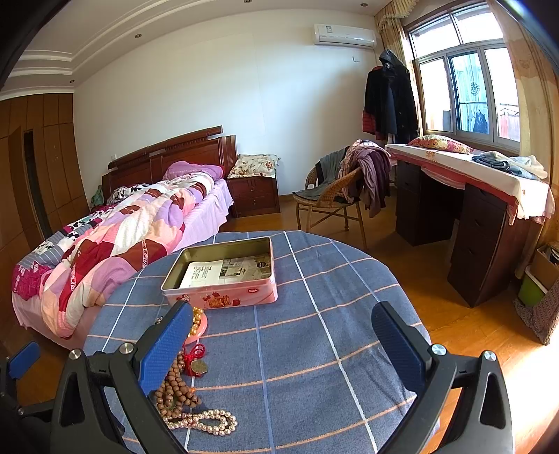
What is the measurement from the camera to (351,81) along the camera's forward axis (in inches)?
79.27

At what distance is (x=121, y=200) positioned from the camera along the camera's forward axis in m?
1.852

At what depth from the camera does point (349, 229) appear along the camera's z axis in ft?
5.904

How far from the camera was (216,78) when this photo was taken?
1940mm

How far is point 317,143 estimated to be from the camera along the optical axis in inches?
92.56

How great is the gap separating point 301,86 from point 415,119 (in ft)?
4.421

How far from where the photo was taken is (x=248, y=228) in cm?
208.0

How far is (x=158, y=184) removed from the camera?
69.67 inches

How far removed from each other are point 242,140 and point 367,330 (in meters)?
2.492

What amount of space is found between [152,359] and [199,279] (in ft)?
1.220

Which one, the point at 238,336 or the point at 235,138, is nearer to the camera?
the point at 238,336

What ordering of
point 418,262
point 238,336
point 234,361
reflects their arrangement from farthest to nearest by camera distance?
1. point 418,262
2. point 238,336
3. point 234,361

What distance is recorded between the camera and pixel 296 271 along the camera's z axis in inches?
15.76

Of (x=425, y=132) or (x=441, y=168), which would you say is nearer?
(x=441, y=168)

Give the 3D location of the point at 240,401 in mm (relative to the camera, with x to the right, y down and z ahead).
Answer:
(-46, 180, 188)

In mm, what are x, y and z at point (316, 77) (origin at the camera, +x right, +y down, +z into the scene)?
(417, -1954, 1999)

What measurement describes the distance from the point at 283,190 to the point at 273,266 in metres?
2.337
